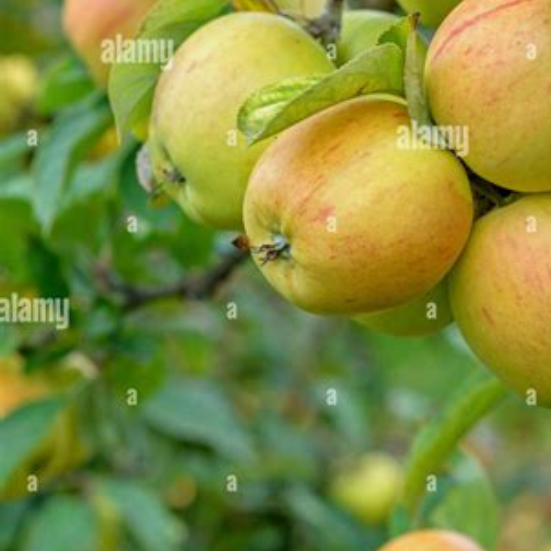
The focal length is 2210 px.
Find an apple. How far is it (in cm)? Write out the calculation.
Location: (356, 210)
Edge pixels: (247, 232), (469, 187)
Size in the image = √((469 − 247)² + (232 − 187)²) = 227 px
Actual size ≈ 7.3 cm
Depth = focal length × actual size ÷ size in the image = 2210 × 7.3 ÷ 227 = 71.1 cm
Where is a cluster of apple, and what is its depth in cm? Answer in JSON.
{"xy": [422, 197], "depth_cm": 70.4}
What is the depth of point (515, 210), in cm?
72.6
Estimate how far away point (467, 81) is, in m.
0.712
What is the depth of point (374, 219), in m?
0.703
